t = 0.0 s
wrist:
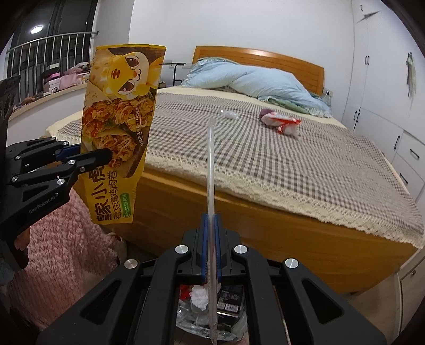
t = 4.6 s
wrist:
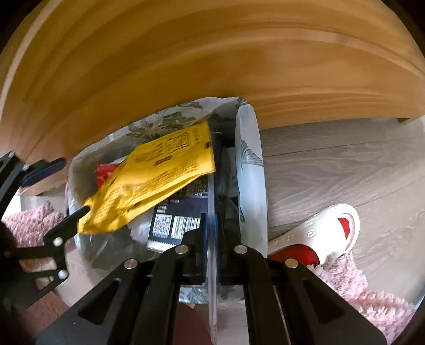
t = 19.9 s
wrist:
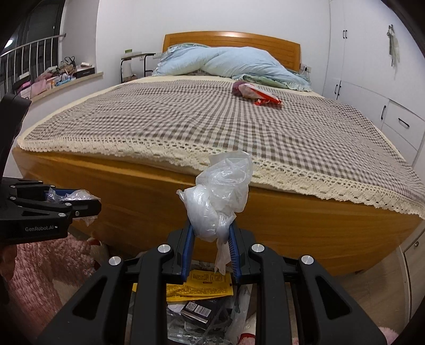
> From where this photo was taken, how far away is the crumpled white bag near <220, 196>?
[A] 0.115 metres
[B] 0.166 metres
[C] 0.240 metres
A
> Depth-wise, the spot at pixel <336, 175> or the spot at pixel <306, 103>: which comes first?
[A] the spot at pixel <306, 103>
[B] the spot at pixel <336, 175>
B
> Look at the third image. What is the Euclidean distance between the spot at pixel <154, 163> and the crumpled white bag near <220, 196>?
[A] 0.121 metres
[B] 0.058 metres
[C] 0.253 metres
A
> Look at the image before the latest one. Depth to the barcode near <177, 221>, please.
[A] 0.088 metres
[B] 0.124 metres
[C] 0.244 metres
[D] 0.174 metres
B
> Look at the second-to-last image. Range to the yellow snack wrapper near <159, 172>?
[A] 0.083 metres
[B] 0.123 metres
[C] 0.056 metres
B
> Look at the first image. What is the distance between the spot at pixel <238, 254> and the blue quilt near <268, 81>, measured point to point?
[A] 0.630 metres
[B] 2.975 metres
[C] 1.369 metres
C
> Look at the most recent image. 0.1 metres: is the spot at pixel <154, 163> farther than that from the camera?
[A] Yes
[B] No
A
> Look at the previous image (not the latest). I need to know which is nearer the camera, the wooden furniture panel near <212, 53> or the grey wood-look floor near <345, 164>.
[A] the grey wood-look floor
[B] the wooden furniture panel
B
